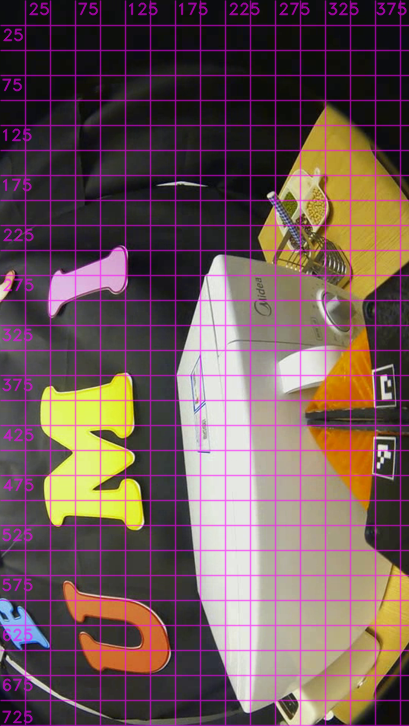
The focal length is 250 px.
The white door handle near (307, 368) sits 12.3 centimeters from the camera.
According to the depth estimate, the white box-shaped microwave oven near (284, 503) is 11.0 centimeters from the camera.
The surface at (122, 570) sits 33.9 centimeters from the camera.
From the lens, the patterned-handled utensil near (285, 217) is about 26.3 centimeters away.
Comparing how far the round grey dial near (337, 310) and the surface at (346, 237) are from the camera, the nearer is the round grey dial near (337, 310).
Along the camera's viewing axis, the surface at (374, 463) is 6.1 centimeters out.
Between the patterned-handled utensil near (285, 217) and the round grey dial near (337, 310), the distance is 17.8 centimeters.
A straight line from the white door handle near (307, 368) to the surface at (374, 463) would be 6.9 centimeters long.
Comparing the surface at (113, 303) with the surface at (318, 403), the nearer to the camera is the surface at (318, 403).
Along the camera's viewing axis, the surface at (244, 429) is 12.2 centimeters out.
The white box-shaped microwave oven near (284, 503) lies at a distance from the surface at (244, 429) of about 5.0 centimeters.
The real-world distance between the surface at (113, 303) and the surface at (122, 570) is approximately 62.5 centimeters.
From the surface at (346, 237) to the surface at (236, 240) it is 44.5 centimeters.
